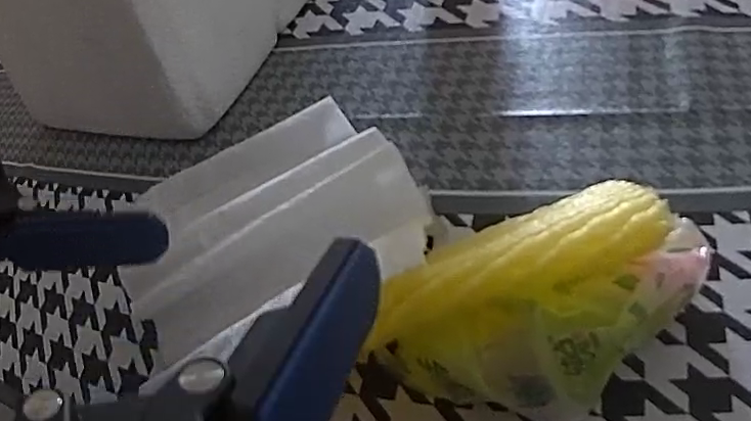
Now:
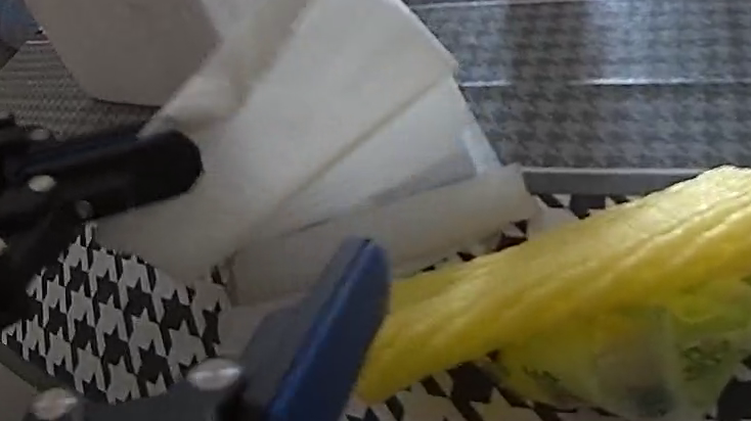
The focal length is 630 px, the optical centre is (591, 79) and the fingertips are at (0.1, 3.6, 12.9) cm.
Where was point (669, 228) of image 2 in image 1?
[538, 231]
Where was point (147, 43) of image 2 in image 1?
[96, 74]
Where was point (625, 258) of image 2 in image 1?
[498, 257]
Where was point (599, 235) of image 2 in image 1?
[486, 242]
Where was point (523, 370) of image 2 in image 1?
[417, 362]
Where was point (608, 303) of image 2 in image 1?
[483, 298]
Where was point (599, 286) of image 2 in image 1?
[474, 282]
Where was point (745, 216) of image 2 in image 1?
[606, 219]
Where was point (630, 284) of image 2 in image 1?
[502, 280]
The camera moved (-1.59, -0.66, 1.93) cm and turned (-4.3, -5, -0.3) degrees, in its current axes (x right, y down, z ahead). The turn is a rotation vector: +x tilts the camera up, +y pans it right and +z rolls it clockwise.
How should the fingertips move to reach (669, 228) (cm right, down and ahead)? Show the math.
Match in image 1: (538, 231)
Lens distortion: small
With the camera's turn undone = (538, 231) rotated by (4.3, 5, 0.3) degrees = (593, 181)
Parallax in x = 593 − 669 = -76 px
Pixels from centre = 593 − 591 = 2 px
Depth = (focal length × move right − pixels from centre × move ahead) / parallax = (630 × (-1.59) − 2 × 1.93) / (-76) = (-1001.7 − 3.86) / (-76) = -1005.56 / (-76) = 13.2 cm
Right of the camera = (x − centre x) × depth / focal length = (669 − 591) × 13.2 / 630 = 1.6 cm
Down from the camera = (y − centre y) × depth / focal length = (228 − 79) × 13.2 / 630 = 3.1 cm
Offset = (right, down, depth) − fingertips = (1.6, 3.1, 13.2) − (0.1, 3.6, 12.9) = (1.5, -0.5, 0.3) cm
Between the fingers? yes
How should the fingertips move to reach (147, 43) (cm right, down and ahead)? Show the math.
Match in image 1: (96, 74)
Lens distortion: too large to triangulate
Estimated depth ≈ 23.9 cm
Right of the camera ≈ -20.6 cm
Down from the camera ≈ -1.7 cm
Offset = (right, down, depth) − fingertips = (-20.6, -1.7, 23.9) − (0.1, 3.6, 12.9) = (-20.7, -5.3, 11.0) cm
Between the fingers? no
